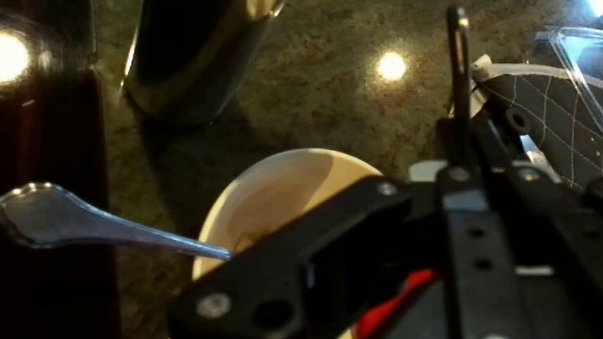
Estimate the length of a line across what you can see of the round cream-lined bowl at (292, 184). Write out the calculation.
Real size ≈ 7.8 cm
Edge pixels: (200, 232), (346, 154)
Size in the image = √((346 − 200)² + (232 − 154)²) = 166 px
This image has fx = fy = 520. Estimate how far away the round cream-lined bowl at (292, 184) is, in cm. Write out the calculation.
Depth = focal length × real size / size in the image = 520 × 7.8 / 166 = 24.4 cm
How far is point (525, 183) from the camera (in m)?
0.124
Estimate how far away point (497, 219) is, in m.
0.101
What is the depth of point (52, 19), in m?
0.277
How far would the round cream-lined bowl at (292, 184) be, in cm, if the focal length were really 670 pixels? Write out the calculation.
Depth = focal length × real size / size in the image = 670 × 7.8 / 166 = 31.5 cm
